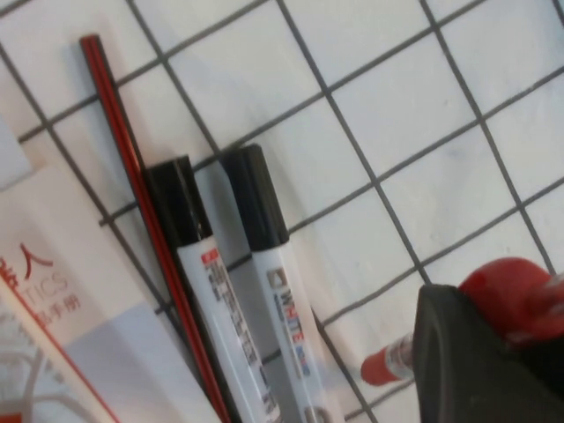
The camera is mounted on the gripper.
Looking at this photo, would you say the spot at pixel <76, 254> is nearer to the camera than the spot at pixel <529, 302>? -> nope
Point to the thin red pen, then give the depth in meters. -> <132, 176>, 0.192 meters
How long would a straight line from the spot at pixel <314, 122> to the spot at pixel <295, 104> be? Reply in plain English. -> Estimated: 0.010 meters.
